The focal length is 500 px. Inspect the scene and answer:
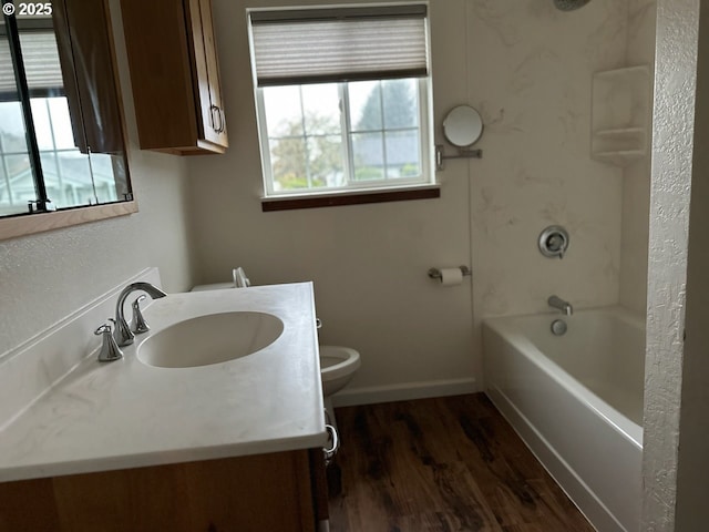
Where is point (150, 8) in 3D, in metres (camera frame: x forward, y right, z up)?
(1.58, -0.65, 0.82)

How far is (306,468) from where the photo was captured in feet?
2.57

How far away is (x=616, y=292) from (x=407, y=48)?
1722mm

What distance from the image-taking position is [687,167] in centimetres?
93

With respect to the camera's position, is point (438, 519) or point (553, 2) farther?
point (553, 2)

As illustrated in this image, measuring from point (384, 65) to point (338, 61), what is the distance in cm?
23

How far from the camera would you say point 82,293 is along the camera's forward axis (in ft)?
3.99

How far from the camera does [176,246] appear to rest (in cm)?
209

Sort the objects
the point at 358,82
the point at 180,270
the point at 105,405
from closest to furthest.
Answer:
the point at 105,405 → the point at 180,270 → the point at 358,82

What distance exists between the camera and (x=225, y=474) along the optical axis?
78 centimetres

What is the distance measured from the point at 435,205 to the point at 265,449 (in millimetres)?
1942

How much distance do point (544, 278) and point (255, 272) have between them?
1532 mm

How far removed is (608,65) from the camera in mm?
2479

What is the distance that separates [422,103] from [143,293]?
5.51ft

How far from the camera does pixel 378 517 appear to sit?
182 centimetres

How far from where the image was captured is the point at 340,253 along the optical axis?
2.53 m

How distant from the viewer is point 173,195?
210 cm

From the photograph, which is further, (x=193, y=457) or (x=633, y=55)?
(x=633, y=55)

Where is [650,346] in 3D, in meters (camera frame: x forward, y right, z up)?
(1.09, 0.65, -0.18)

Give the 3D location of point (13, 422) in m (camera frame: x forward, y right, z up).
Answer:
(0.87, -0.60, -0.28)

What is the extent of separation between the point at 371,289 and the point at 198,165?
1.06m

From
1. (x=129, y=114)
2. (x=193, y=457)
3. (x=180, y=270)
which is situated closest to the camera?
(x=193, y=457)

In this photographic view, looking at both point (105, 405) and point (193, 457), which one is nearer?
point (193, 457)
